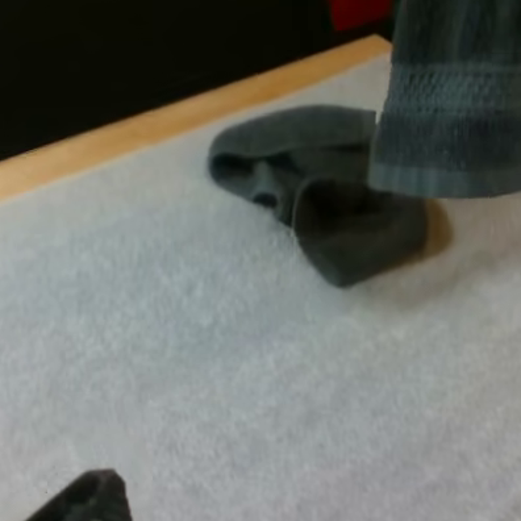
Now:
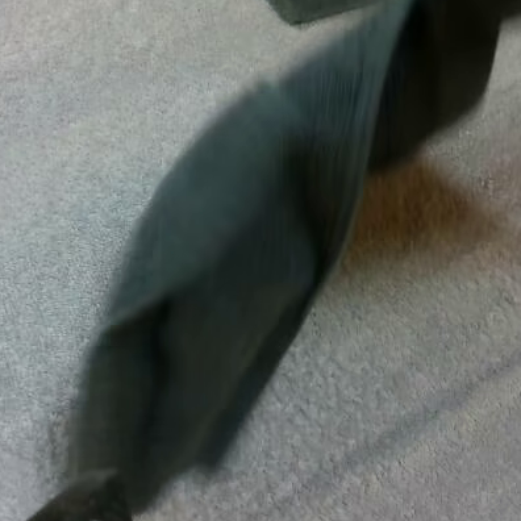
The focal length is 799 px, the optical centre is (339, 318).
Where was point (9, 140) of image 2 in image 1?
[95, 424]
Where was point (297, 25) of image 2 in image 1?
[342, 286]
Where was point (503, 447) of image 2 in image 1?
out of view
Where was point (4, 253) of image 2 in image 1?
out of view
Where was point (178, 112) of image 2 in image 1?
[242, 378]
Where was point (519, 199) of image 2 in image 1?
out of view
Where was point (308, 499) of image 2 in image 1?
out of view
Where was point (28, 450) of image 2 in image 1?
out of view
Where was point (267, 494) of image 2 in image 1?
out of view
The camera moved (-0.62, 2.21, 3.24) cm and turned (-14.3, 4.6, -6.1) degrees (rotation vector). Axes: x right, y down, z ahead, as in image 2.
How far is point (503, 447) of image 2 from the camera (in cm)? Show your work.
In image 1: out of view, so can't triangulate
Depth by eye ≈ 40.1 cm
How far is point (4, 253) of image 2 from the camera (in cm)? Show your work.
In image 1: out of view, so can't triangulate
Depth by eye ≈ 39.5 cm
